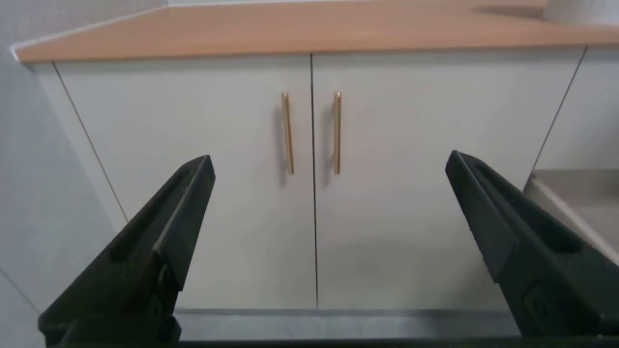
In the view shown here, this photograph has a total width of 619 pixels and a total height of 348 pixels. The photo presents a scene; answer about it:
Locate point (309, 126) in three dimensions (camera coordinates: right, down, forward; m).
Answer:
(-0.001, -0.087, 0.531)

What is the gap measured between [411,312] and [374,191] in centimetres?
49.0

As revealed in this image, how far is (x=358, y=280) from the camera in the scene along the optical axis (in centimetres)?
77.0

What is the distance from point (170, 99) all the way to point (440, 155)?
470 mm

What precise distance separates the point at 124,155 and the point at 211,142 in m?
0.168

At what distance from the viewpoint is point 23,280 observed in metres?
0.484

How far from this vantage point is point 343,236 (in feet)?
2.238

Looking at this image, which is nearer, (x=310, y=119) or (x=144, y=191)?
(x=310, y=119)

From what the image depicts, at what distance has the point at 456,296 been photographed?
805 mm

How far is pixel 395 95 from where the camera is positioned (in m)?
0.498

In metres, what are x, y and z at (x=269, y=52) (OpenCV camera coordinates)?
(-0.060, -0.182, 0.458)

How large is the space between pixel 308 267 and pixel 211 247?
0.226 meters

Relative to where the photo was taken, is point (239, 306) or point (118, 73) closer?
point (118, 73)

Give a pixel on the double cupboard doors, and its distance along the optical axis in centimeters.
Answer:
(406,193), 61.4 centimeters

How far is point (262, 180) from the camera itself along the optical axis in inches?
23.56

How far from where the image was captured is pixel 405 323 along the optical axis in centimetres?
89.1

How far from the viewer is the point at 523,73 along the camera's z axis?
0.477m

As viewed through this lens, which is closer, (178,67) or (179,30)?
(178,67)
